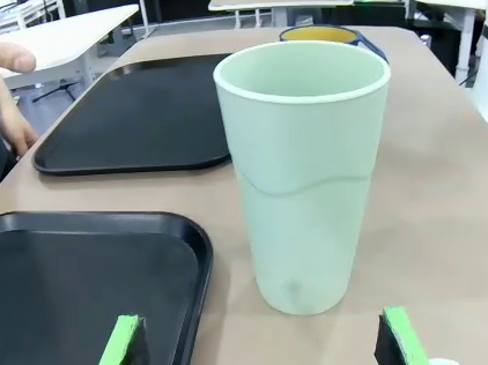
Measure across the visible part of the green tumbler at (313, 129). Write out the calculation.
True span ≈ 15.9 cm
Edges: (295, 42), (346, 288)
Apparent span = √((346 - 295)² + (288 - 42)²) = 251 px
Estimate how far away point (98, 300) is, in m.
0.28
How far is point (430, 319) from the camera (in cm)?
25.8
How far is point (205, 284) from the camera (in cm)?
28.2
